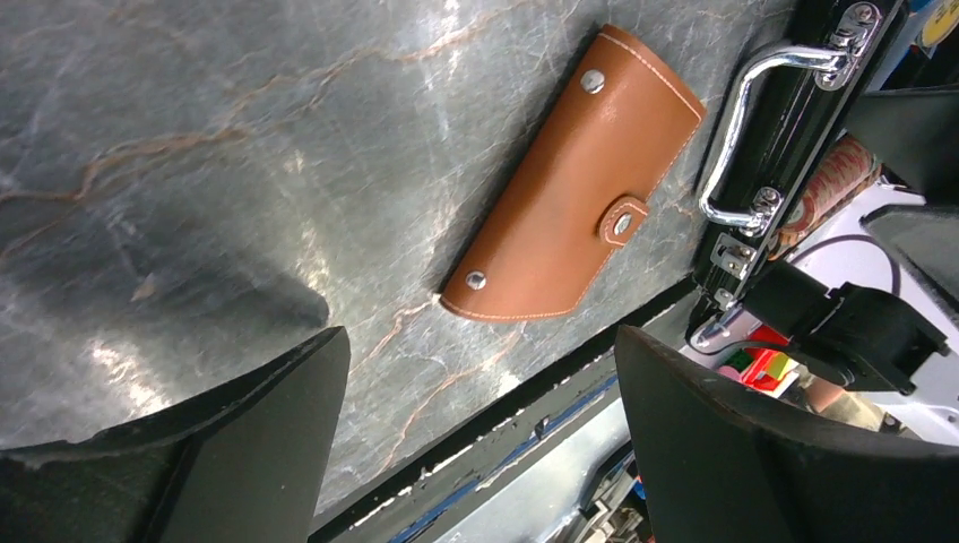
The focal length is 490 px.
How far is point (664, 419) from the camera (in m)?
0.106
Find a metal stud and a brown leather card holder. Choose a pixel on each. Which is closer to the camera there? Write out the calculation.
Metal stud: at (594, 79), depth ≈ 14.3 cm
Brown leather card holder: at (570, 209), depth ≈ 17.1 cm
Compare the depths: 14.3 < 17.1
Closer to the camera: metal stud
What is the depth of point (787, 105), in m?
0.235
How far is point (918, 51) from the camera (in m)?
0.303
